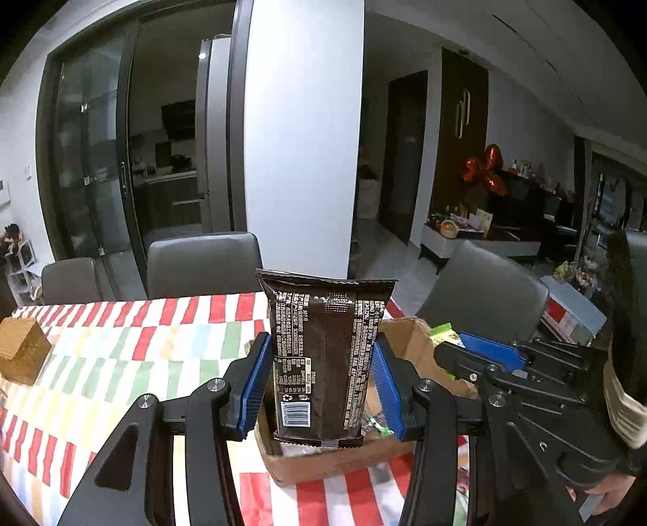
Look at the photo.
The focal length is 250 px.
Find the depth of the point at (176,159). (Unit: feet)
9.1
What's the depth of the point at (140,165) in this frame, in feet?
8.7
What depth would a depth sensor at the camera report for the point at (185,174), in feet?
8.9
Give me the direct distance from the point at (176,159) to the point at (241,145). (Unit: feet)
8.3
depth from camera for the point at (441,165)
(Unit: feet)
6.8
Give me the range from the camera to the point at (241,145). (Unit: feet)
3.5
